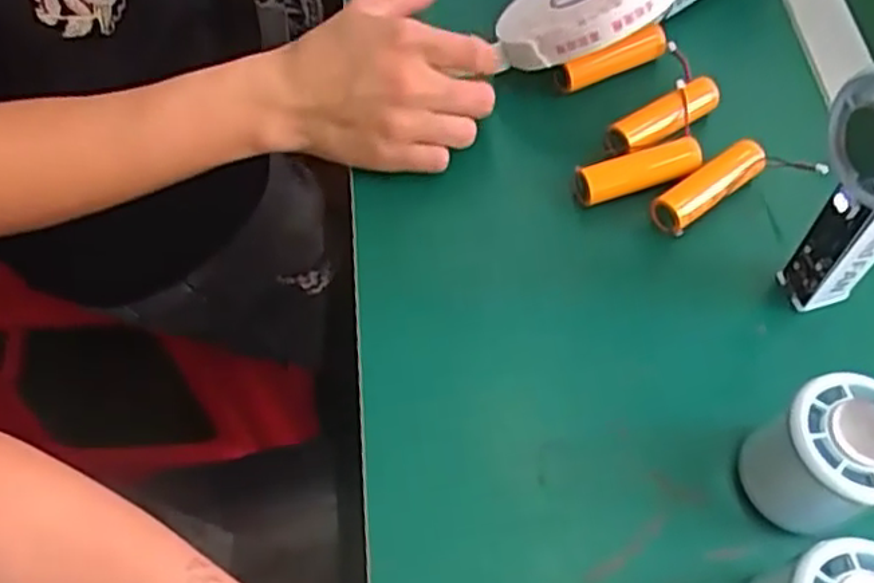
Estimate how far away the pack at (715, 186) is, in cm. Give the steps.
Endpoints: (656, 226), (761, 145)
True span ≈ 7.5 cm
Span in pixels = sqrt((761 - 656)^2 + (226 - 145)^2) = 133 px
Focal length ≈ 800 px
Depth = focal length * true span / span in pixels = 800 * 7.5 / 133 = 45.1 cm
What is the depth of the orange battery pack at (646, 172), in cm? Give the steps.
Endpoints: (574, 190), (702, 151)
True span ≈ 7.7 cm
Span in pixels = sqrt((702 - 574)^2 + (190 - 151)^2) = 134 px
Depth = focal length * true span / span in pixels = 800 * 7.7 / 134 = 46.0 cm
